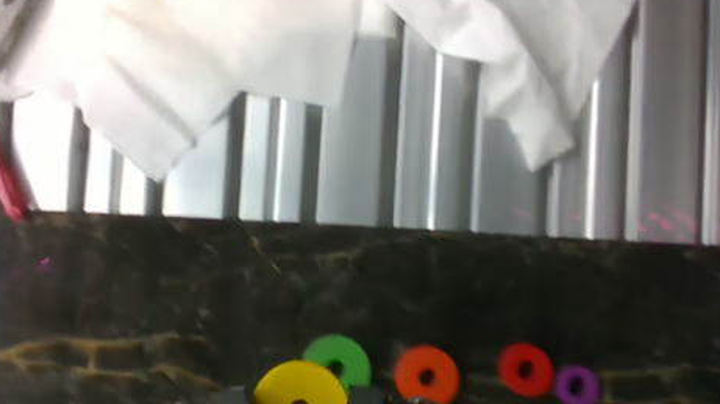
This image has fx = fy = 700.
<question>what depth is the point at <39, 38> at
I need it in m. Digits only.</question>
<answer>0.353</answer>
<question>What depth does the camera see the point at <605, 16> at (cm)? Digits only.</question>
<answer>37.0</answer>
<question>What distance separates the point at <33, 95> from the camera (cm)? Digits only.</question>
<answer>35.3</answer>
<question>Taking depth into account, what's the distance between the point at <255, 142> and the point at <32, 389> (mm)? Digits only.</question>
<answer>167</answer>
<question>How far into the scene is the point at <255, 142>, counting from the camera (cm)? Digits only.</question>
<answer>35.9</answer>
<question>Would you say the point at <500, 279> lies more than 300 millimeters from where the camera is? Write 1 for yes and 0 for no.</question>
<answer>1</answer>
